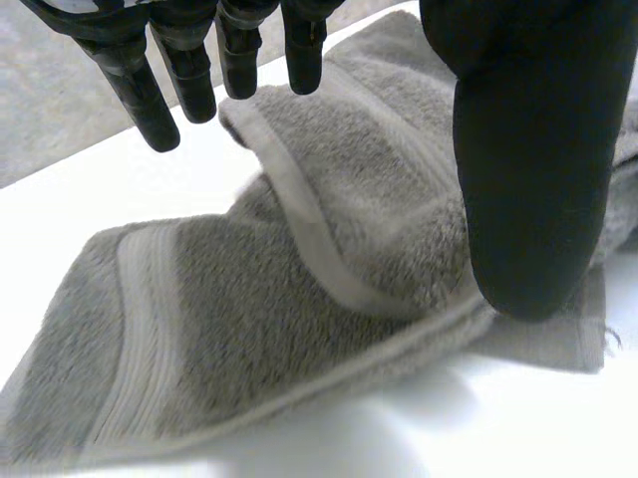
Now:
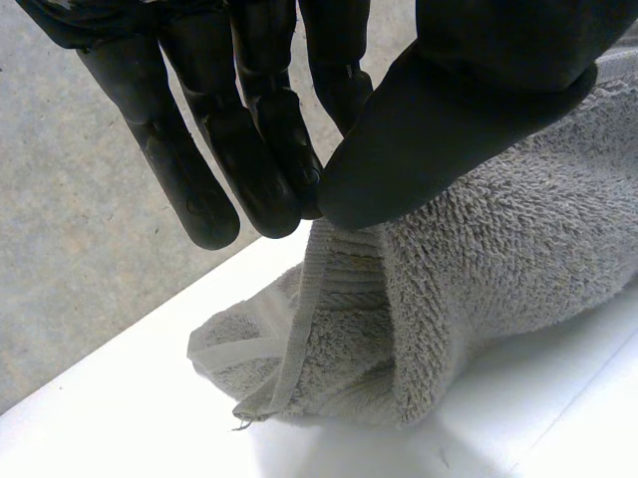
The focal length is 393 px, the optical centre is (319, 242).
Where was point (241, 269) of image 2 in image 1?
[66, 174]
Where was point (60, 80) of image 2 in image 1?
out of view
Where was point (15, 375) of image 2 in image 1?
out of view
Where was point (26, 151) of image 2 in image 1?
out of view
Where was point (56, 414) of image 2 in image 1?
out of view
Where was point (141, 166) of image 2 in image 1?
out of view
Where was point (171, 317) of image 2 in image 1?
out of view
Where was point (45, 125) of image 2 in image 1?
out of view
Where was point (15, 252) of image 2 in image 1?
out of view
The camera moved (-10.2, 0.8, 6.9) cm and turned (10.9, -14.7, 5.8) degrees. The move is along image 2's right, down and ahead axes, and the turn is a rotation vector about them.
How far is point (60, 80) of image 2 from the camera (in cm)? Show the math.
In image 1: out of view, so can't triangulate
Estimated depth ≈ 51.9 cm
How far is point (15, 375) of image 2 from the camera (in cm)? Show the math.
In image 1: out of view, so can't triangulate
Estimated depth ≈ 54.4 cm
